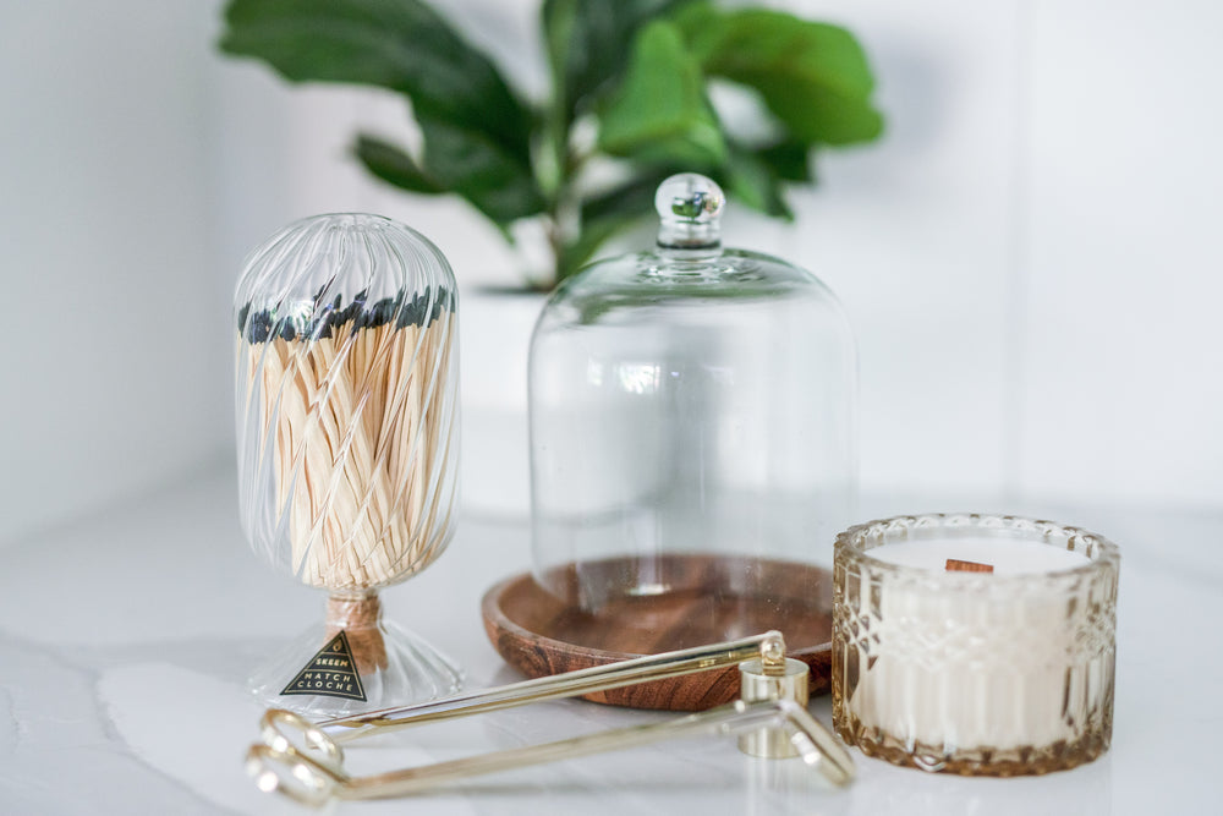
- range the glass cloche dome at (x=691, y=431) to the round wooden dish at (x=667, y=624): 8.0 cm
- the glass cloche dome width, estimated: 12.2 cm
- breadth of the scented candle: 8.2 cm
- the scented candle at (x=975, y=642) to the white planter pot at (x=495, y=401) dist: 39.0 cm
- the bundle of matchsticks actual length: 9.4 cm
- the glass cloche dome measured length: 17.8 cm
